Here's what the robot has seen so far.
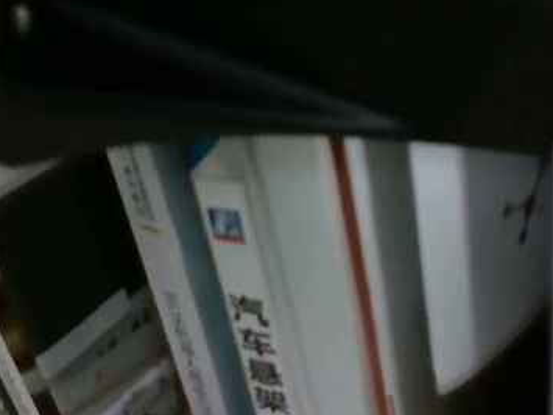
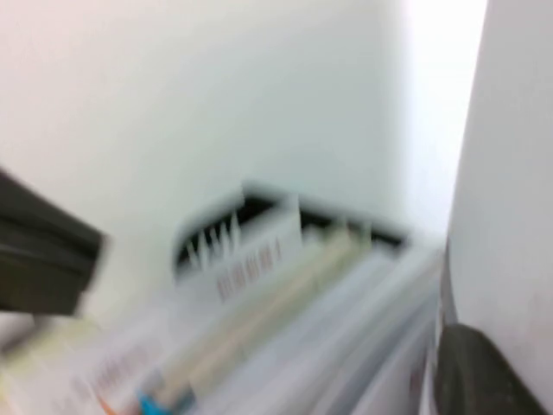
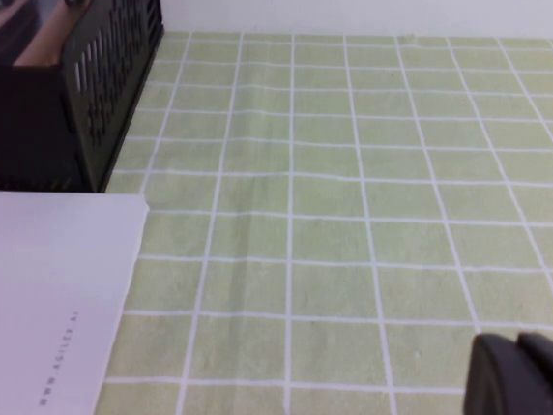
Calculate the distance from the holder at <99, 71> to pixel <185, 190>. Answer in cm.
About 9.4 centimetres.
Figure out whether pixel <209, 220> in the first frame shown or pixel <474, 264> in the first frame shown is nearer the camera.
Pixel <474, 264> in the first frame shown.
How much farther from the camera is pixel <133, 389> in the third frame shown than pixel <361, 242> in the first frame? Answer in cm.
10.4 centimetres.
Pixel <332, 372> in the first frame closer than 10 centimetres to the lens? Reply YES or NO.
NO.
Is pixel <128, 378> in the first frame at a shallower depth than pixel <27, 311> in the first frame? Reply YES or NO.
NO.
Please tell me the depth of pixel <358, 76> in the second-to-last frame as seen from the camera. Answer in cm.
About 44.9 centimetres.
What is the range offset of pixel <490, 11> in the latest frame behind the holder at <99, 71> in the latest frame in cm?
About 19.7 centimetres.
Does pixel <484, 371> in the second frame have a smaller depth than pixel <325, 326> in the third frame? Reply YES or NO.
YES.
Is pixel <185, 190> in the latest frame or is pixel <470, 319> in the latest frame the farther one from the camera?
Pixel <185, 190> in the latest frame.
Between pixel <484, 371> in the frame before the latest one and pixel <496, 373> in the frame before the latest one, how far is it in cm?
About 0.2 centimetres.
